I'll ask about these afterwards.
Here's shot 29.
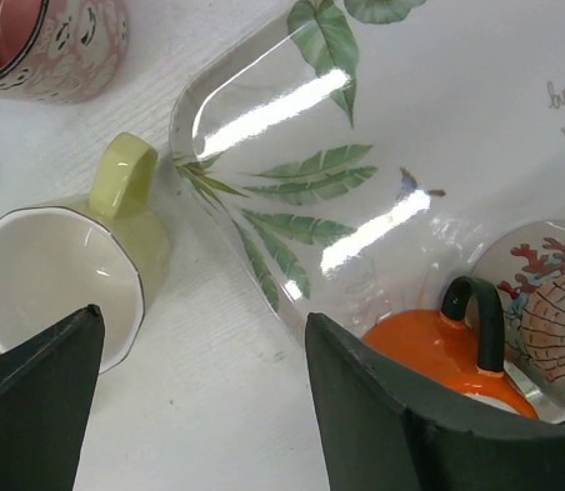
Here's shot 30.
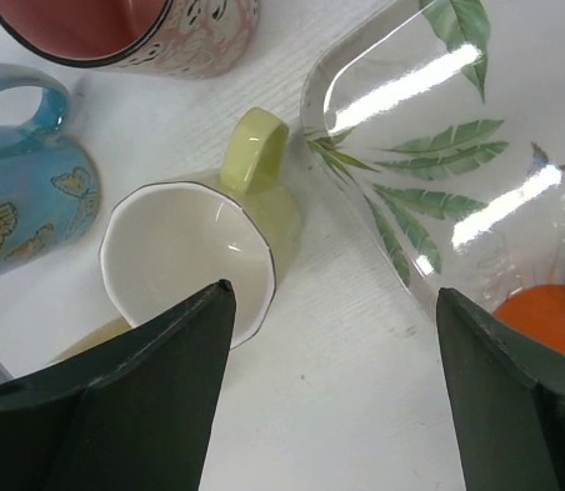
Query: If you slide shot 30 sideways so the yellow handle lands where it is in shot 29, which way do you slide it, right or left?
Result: left
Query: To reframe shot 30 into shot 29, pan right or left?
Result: right
